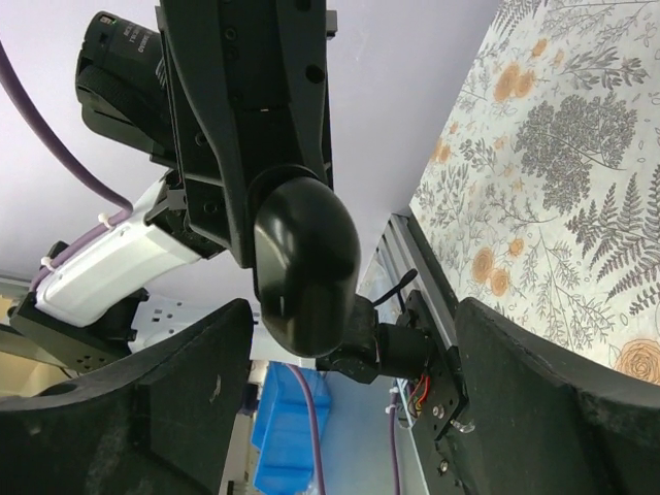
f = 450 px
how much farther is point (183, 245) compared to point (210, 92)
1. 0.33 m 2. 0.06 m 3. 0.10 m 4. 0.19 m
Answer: 4
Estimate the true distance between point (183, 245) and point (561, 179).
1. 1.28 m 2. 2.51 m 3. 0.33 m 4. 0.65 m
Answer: 3
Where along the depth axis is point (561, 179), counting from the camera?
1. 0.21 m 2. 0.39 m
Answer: 2
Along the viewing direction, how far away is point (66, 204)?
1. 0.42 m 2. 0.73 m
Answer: 2
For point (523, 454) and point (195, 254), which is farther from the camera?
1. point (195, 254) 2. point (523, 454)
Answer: 1
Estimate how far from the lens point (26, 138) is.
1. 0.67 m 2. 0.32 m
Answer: 1
